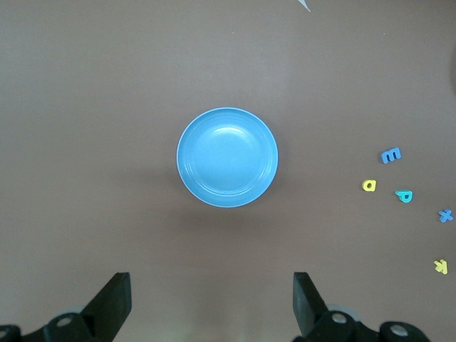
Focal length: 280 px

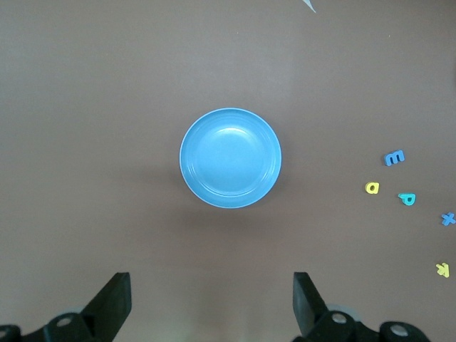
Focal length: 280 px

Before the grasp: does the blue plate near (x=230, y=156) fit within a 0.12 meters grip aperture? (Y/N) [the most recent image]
N
